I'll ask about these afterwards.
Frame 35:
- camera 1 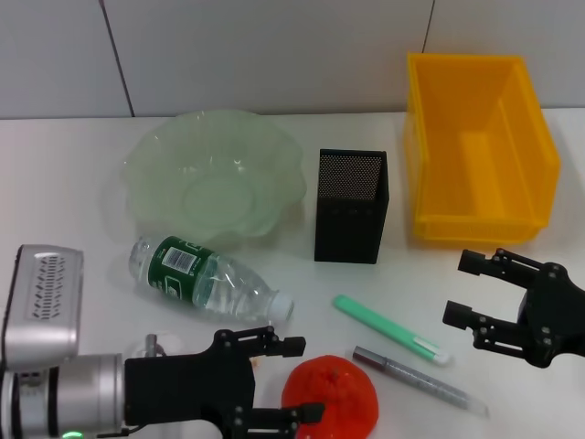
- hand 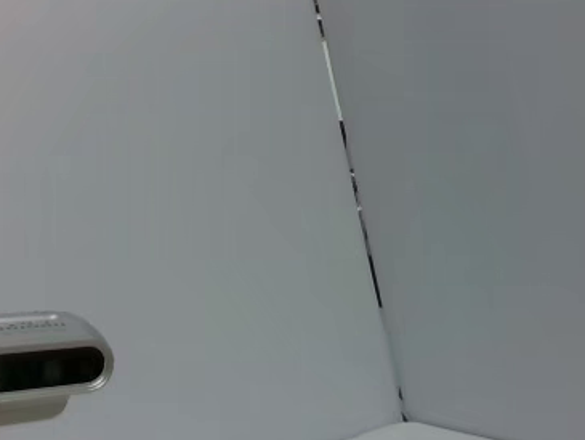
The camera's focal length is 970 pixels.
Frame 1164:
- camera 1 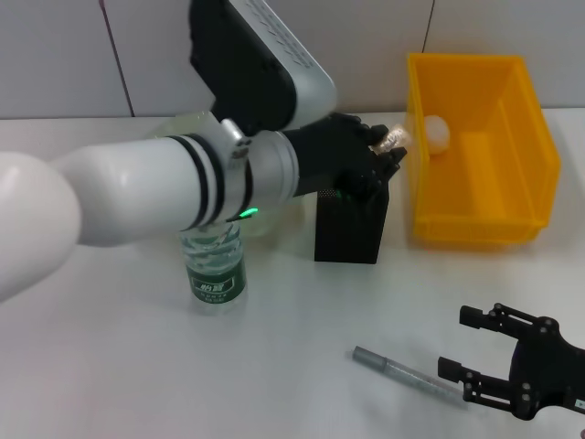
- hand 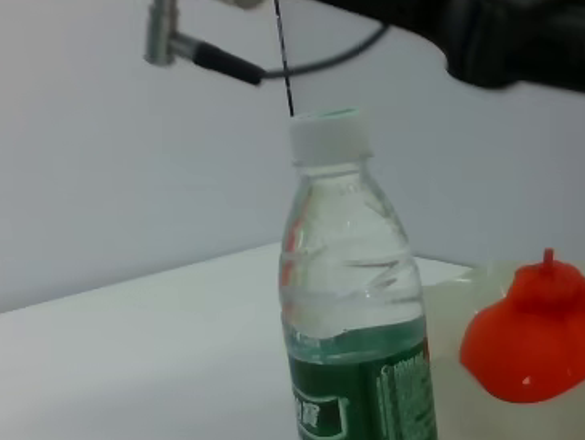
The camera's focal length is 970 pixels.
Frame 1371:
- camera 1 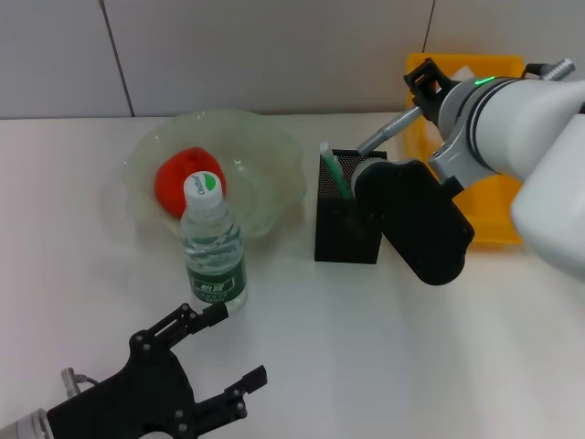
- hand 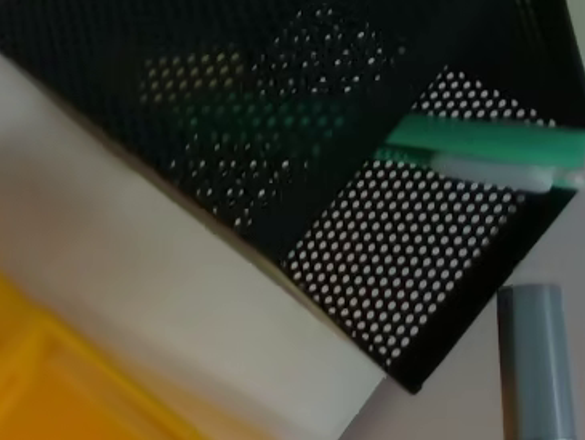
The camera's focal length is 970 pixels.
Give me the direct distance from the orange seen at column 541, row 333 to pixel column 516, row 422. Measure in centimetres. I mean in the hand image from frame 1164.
8.6 cm
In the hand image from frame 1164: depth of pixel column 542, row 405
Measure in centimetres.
40.6 cm
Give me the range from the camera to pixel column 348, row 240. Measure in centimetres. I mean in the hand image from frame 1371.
23.3 cm
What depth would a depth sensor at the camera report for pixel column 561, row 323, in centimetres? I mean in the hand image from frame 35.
77.3 cm
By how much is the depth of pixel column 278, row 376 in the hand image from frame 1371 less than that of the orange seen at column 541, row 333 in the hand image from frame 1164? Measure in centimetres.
12.0 cm
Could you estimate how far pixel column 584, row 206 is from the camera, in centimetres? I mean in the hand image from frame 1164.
69.5 cm
